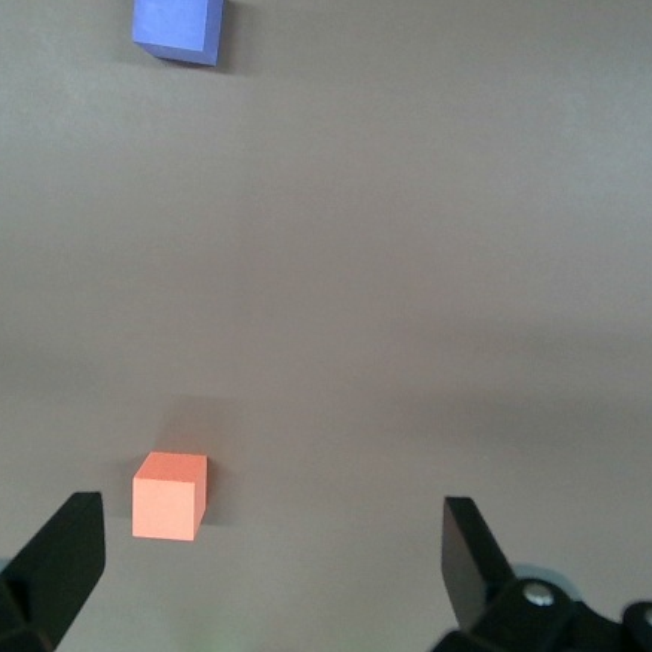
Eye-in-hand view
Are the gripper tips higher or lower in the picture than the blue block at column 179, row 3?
The gripper tips are lower in the picture.
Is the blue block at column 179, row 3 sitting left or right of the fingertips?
Pretty sure it's left.
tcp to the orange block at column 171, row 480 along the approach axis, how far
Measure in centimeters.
37.7 cm or so.
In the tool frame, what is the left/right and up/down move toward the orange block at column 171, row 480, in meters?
You'd move 0.125 m left and 0.162 m down.
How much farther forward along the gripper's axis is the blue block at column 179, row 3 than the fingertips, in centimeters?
33.1 cm from the fingertips.
